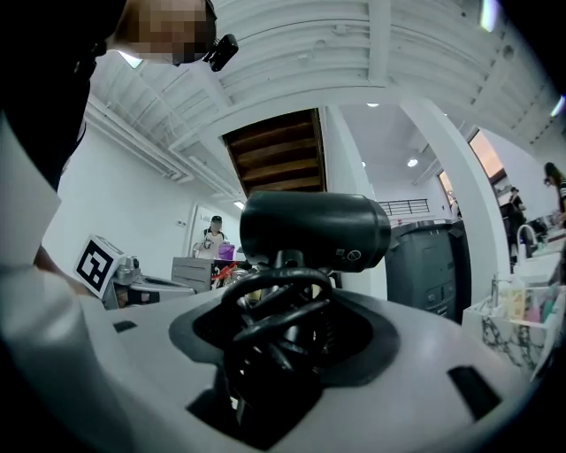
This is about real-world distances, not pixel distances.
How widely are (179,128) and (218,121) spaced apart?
801 mm

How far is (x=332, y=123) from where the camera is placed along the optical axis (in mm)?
1106

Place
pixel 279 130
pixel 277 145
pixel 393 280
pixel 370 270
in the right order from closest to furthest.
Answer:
pixel 370 270, pixel 393 280, pixel 279 130, pixel 277 145

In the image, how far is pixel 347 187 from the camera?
102.1 centimetres

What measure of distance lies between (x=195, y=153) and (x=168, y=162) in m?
0.471

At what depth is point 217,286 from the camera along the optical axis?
79.3 centimetres

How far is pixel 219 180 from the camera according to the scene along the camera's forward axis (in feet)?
7.579

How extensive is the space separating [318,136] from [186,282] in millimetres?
2033

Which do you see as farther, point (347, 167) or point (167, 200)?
point (167, 200)

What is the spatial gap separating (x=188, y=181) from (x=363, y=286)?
127.62 inches

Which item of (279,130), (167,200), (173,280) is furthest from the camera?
(167,200)

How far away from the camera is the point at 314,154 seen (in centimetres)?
167.0

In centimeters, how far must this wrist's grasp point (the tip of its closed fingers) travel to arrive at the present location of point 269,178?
203.3

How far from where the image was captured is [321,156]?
1620mm

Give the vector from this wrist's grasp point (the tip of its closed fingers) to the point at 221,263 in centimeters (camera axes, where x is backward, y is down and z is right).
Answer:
(-77.5, 22.7, -44.4)

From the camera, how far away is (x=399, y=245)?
69.4 cm

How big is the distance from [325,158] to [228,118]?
4.687 ft

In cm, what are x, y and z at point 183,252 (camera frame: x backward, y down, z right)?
(-215.6, 54.2, -192.5)

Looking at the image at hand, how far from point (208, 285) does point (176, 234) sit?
196.2 cm

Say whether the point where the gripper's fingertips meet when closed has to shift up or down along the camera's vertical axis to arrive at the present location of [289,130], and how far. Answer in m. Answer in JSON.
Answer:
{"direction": "up", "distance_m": 1.215}

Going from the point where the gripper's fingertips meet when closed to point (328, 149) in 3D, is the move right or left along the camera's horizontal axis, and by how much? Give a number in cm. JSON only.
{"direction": "right", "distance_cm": 62.5}

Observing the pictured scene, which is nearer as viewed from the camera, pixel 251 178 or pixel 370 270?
pixel 370 270

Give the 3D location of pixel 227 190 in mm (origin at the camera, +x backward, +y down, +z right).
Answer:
(-2697, -724, -1224)

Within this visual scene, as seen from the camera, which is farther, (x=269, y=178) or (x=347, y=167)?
(x=269, y=178)

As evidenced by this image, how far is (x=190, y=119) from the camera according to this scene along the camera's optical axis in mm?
1306

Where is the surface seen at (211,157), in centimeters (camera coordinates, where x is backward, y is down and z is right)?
(-189.1, -108.5, -119.0)

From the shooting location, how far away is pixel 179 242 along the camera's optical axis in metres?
2.088
